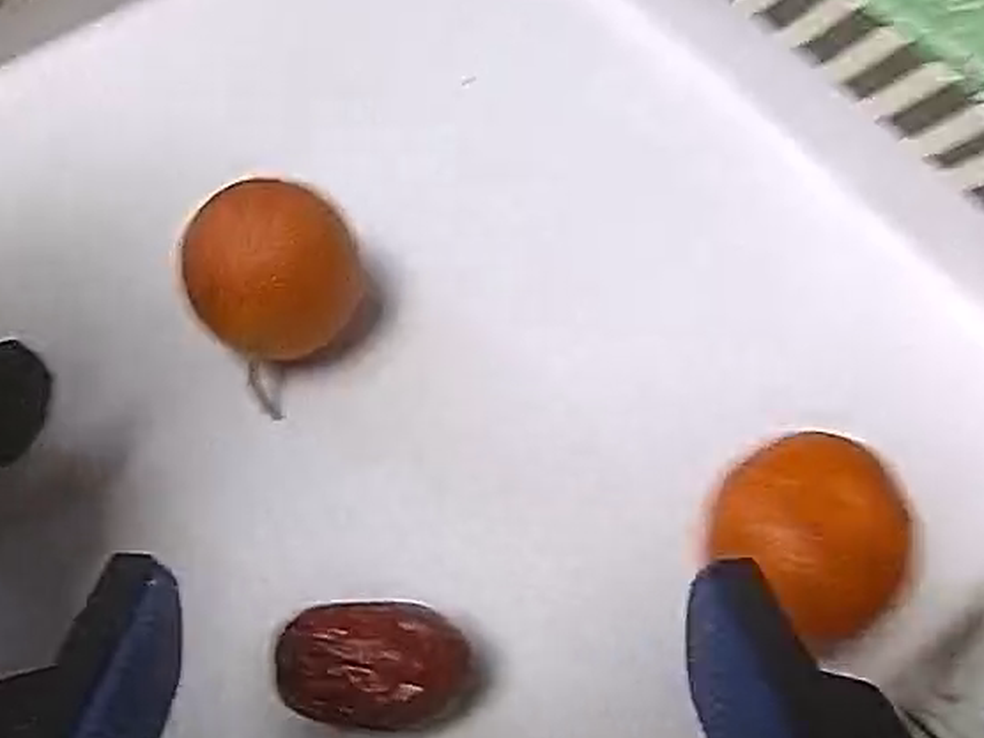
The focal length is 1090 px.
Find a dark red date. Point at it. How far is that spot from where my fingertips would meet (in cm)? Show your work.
Where the fingertips would meet: pixel (436, 596), depth ≈ 12.9 cm
Dark red date: pixel (374, 668), depth ≈ 14.5 cm
Forward = object depth - fingertip depth = 14.5 - 12.9 = 1.6 cm
Right of the fingertips ≈ -0.8 cm
Down from the fingertips ≈ 1.5 cm
Distance = √(forward² + right² + down²) = √(1.6² + (-0.8)² + 1.5²) = 2.3 cm
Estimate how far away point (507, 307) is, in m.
0.197
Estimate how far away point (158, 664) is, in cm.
10.8
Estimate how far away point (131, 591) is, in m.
0.107
